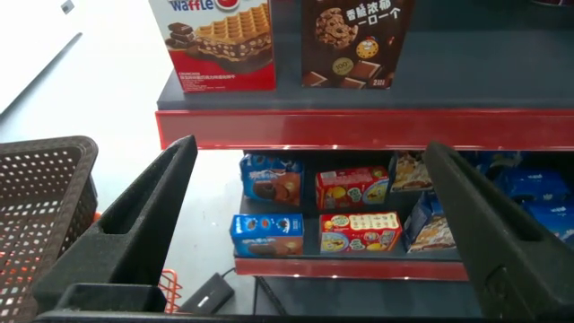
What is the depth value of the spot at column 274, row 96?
About 0.271 m.
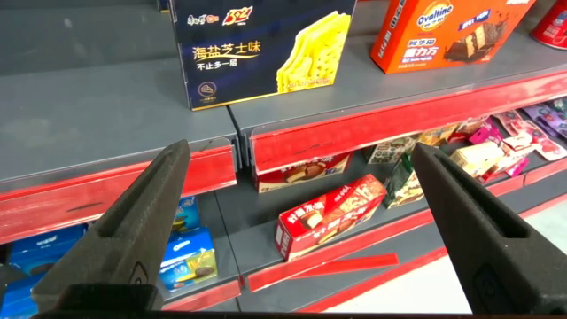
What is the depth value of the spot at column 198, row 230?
About 0.496 m.
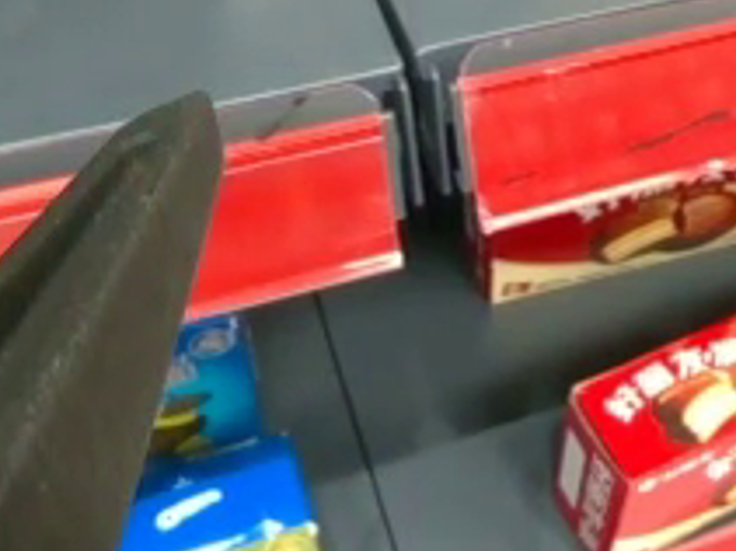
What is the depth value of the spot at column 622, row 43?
About 0.260 m.
